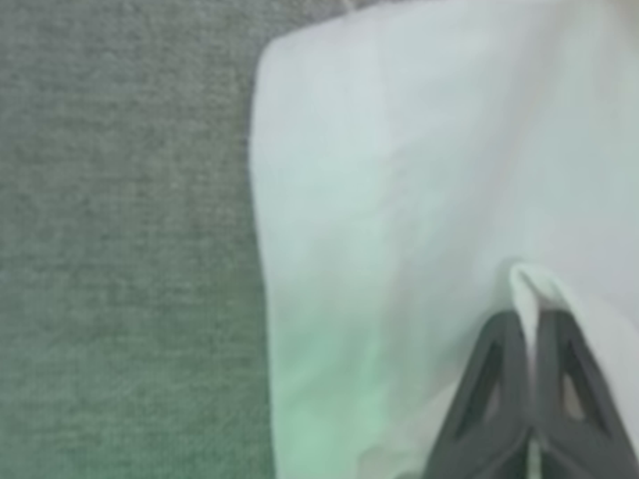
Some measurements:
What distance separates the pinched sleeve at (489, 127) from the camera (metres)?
0.09 metres
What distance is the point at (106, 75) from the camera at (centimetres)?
10 centimetres
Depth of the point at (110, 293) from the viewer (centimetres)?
10 centimetres
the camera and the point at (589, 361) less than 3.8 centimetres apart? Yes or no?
no
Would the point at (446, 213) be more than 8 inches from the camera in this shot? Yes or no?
no
